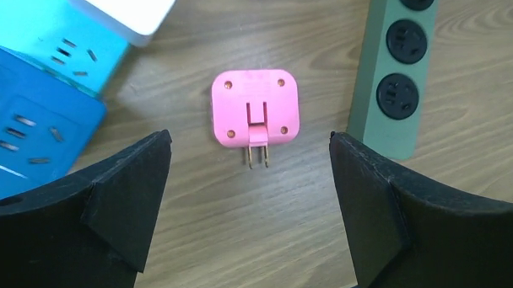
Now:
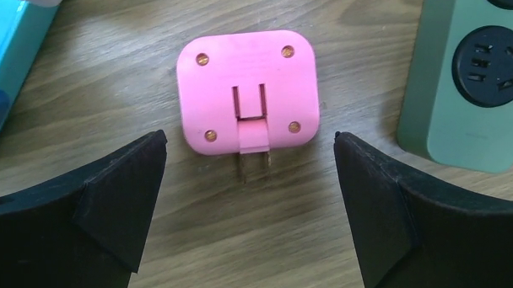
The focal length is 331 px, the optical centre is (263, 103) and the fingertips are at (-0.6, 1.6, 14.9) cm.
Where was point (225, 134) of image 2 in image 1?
[240, 133]
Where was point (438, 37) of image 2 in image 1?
[368, 78]
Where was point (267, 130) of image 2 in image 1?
[267, 131]
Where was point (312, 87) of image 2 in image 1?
[295, 105]
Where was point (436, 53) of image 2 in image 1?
[367, 87]
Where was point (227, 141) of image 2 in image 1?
[241, 137]
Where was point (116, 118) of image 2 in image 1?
[162, 122]
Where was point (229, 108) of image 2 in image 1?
[244, 116]
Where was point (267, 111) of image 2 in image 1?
[267, 119]
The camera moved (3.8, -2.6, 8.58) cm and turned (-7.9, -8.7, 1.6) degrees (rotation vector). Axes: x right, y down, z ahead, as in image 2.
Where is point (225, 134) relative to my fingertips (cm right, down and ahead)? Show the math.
In image 1: (240, 133)
Lens distortion: small
Without the rotation = (240, 133) rotated by (7.9, 8.7, -1.6) degrees = (291, 87)
Disparity in x = 291 - 225 = 66 px
Pixels from centre = 291 - 263 = 28 px
Depth = (focal length * move right - pixels from centre * move ahead) / disparity = (331 * 3.8 - 28 * 8.58) / 66 = (1257.8 - 240.24) / 66 = 1017.56 / 66 = 15.4 cm
Right of the camera = (x - centre x) * depth / focal length = (225 - 263) * 15.4 / 331 = -1.8 cm
Down from the camera = (y - centre y) * depth / focal length = (134 - 103) * 15.4 / 331 = 1.4 cm
From the fingertips = (right, down, depth) - fingertips = (-1.8, 1.4, 15.4) - (-0.6, 1.6, 14.9) = (-1.2, -0.2, 0.5) cm
Between the fingers? yes
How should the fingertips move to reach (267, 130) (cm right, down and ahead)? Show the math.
In image 1: (267, 131)
Lens distortion: small
Without the rotation = (267, 131) rotated by (7.9, 8.7, -1.6) degrees = (318, 84)
Disparity in x = 318 - 267 = 51 px
Pixels from centre = 318 - 263 = 55 px
Depth = (focal length * move right - pixels from centre * move ahead) / disparity = (331 * 3.8 - 55 * 8.58) / 51 = (1257.8 - 471.9) / 51 = 785.9 / 51 = 15.4 cm
Right of the camera = (x - centre x) * depth / focal length = (267 - 263) * 15.4 / 331 = 0.2 cm
Down from the camera = (y - centre y) * depth / focal length = (130 - 103) * 15.4 / 331 = 1.3 cm
From the fingertips = (right, down, depth) - fingertips = (0.2, 1.3, 15.4) - (-0.6, 1.6, 14.9) = (0.8, -0.3, 0.5) cm
Between the fingers? maybe
